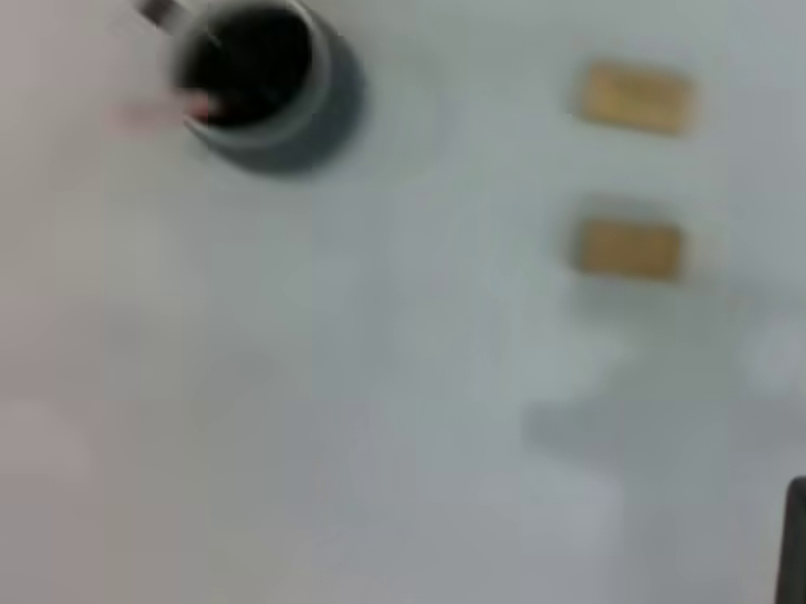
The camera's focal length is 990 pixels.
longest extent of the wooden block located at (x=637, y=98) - 0.061 meters
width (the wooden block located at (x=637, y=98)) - 0.035 meters
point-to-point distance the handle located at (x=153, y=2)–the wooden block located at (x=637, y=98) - 0.285 meters
